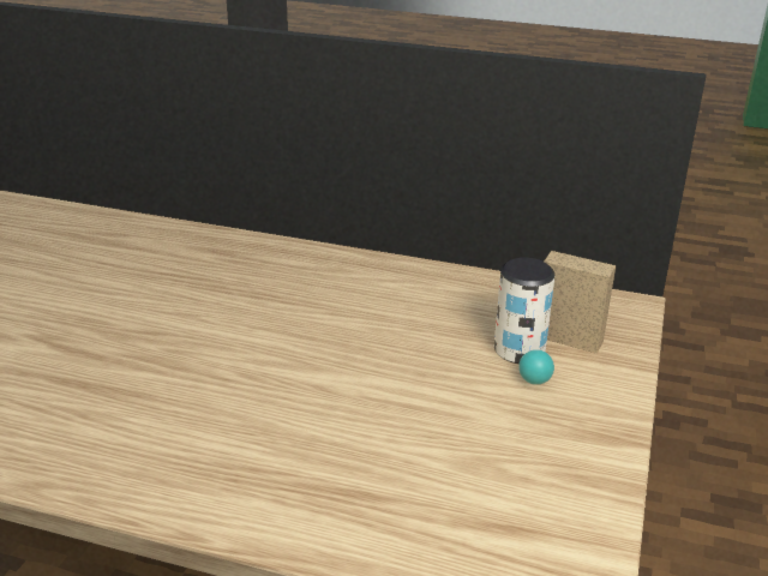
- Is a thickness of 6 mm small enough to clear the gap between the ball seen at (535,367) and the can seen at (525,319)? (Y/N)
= Y
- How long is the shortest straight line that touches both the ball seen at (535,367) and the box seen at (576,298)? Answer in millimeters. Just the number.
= 70
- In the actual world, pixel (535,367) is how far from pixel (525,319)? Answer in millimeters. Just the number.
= 62
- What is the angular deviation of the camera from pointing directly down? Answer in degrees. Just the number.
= 59
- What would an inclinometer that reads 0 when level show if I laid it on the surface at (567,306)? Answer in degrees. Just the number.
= 90
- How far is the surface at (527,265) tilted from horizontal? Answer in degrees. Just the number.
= 0
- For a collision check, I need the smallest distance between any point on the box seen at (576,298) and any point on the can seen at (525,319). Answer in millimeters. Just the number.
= 7
